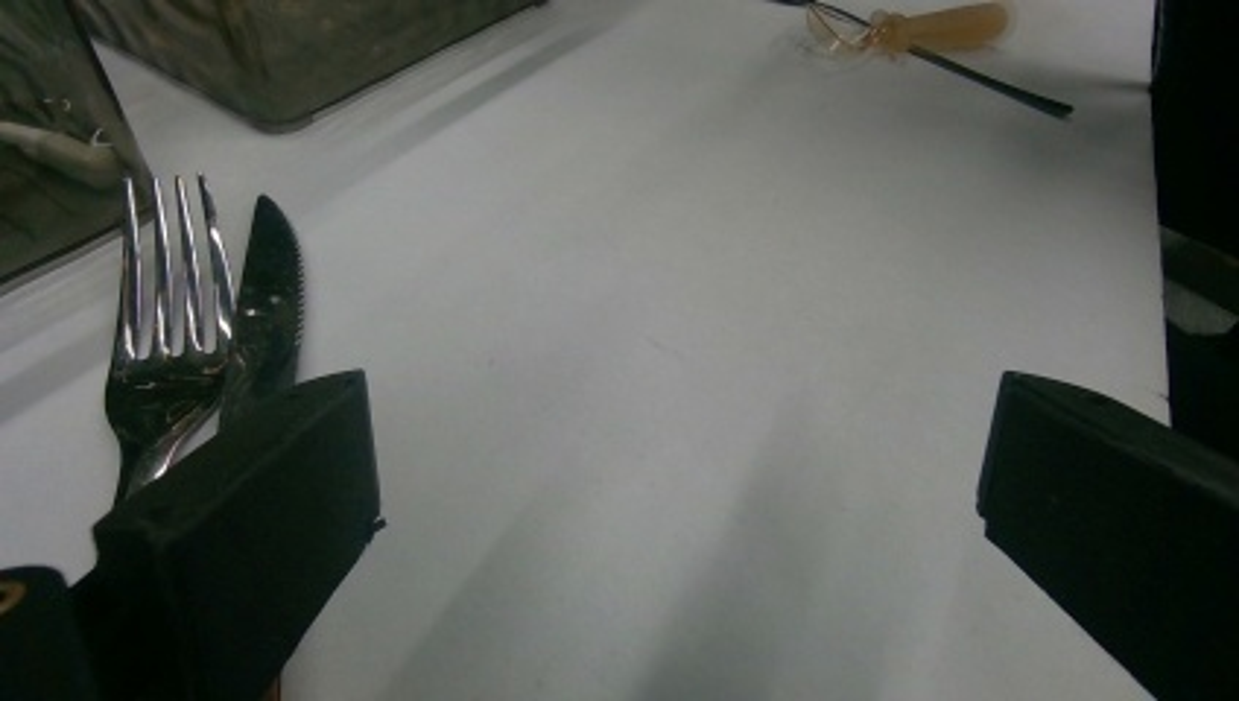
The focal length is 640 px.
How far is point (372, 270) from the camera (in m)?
0.167
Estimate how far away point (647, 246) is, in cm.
19.0
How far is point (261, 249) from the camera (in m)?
0.161
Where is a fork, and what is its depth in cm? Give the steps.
Pixel: (165, 384)
Edges: (117, 334), (227, 345)
Size in pixels = √((227 - 117)² + (345 - 334)²) = 111 px
True size ≈ 2.4 cm
Depth = focal length · true size / size in pixels = 640 · 2.4 / 111 = 13.8 cm
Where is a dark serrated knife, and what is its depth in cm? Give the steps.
Pixel: (270, 316)
Edges: (238, 311), (302, 321)
Size in pixels = √((302 - 238)² + (321 - 311)²) = 65 px
True size ≈ 1.4 cm
Depth = focal length · true size / size in pixels = 640 · 1.4 / 65 = 13.8 cm
